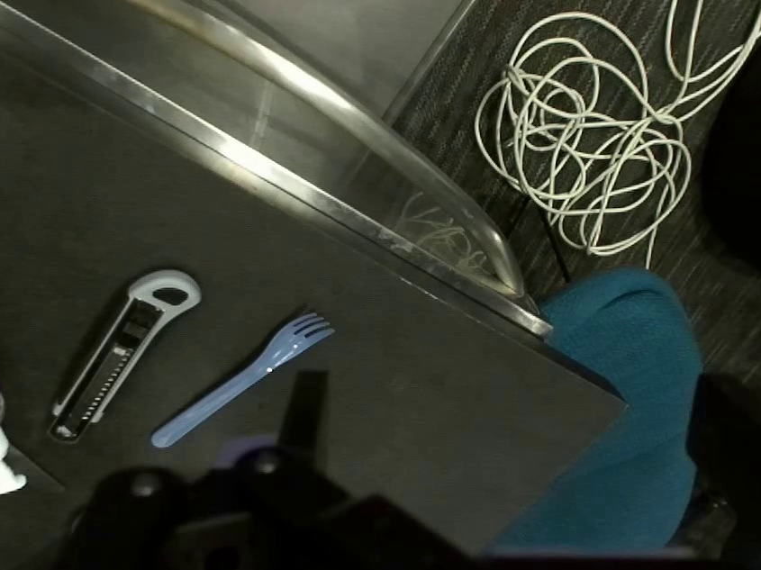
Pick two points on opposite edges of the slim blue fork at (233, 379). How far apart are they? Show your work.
True size ≈ 16.0 cm
Opposite edges: (151, 437), (323, 318)
Size in the image = √((323 − 151)² + (437 − 318)²) = 209 px
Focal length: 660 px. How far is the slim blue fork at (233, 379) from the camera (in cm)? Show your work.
Depth = focal length × true size ÷ size in the image = 660 × 16.0 ÷ 209 = 50.5 cm
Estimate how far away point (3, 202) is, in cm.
38.8
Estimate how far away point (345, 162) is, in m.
0.523
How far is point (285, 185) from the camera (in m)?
0.452
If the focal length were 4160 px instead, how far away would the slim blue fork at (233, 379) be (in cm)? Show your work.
Depth = focal length × true size ÷ size in the image = 4160 × 16.0 ÷ 209 = 318.5 cm
